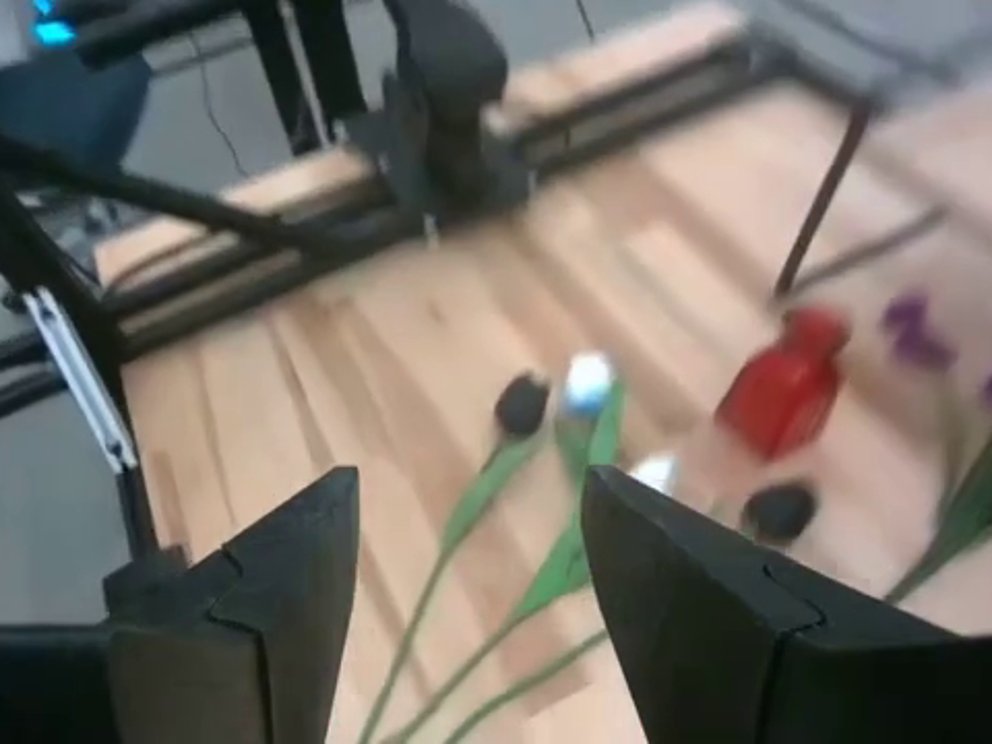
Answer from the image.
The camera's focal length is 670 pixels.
(1) Because of the red vase, which side of the frame is the risky lane, left or right?
Solution: right
(2) Which way, left or right, is the wrong direction to pan the camera to centre the red vase?
Solution: left
